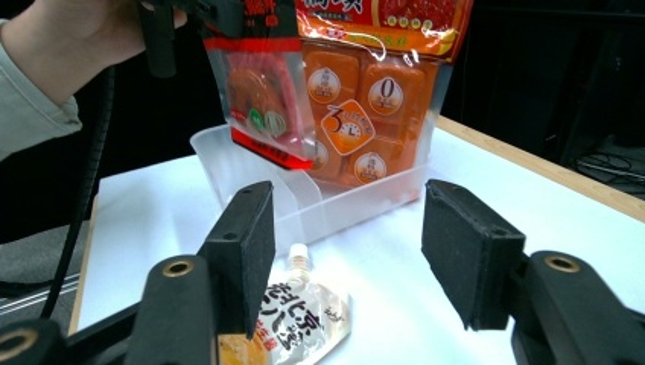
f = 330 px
- Tell me how far it is between the spot at pixel (111,58) and the spot at pixel (57,47). Report lengths in centimetres.
= 4.0
- Tell me how far it is between the spot at pixel (423,92) and the spot at pixel (378,241). Report lengths in centimetres.
= 15.6
- Tell me how far it is between the spot at pixel (414,256) and the spot at pixel (514,131). Report lengths in centimetres.
= 147.2
- Camera distance of the spot at pixel (514,131), in centimetres?
= 150.8
- So is the spot at pixel (378,241) further from the camera than 20 cm, would you say? (yes/no)
= Yes
- Guess how far the spot at pixel (414,256) is from the lens. Report lengths in centimetres.
= 30.9
- Could you estimate how far the spot at pixel (111,58) is from the camera, in centimetres?
= 30.4
- Compute the depth of the spot at pixel (57,47) in camera coordinates. Report lengths in centimetres.
= 28.1
